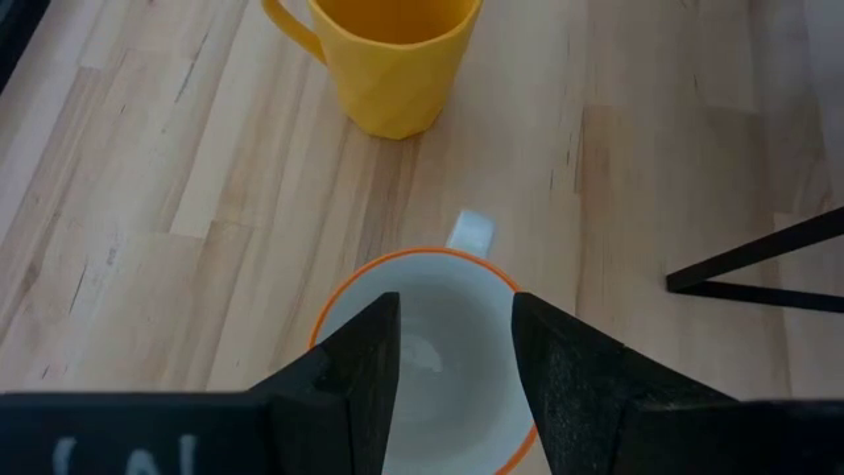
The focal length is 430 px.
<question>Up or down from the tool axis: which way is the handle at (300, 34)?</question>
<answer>up</answer>
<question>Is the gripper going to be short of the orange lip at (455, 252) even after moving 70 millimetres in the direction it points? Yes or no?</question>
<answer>No.</answer>
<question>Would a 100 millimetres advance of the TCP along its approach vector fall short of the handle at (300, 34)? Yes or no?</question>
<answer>Yes.</answer>
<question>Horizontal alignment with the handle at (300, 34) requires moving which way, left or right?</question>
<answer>left</answer>
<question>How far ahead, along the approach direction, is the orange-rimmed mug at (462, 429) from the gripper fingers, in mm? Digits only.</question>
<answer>25</answer>
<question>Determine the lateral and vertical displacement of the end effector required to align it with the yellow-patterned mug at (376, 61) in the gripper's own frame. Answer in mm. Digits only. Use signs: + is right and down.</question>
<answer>(-34, -67)</answer>
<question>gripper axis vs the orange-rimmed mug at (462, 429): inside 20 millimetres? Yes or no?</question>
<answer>No.</answer>
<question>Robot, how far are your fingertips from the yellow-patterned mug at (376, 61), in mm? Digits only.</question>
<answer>147</answer>
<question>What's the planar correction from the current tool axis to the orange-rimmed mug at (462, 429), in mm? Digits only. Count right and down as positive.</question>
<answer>(3, 60)</answer>
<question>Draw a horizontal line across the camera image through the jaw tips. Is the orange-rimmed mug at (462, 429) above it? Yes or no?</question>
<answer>No.</answer>
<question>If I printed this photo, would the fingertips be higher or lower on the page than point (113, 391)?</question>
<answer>Higher.</answer>
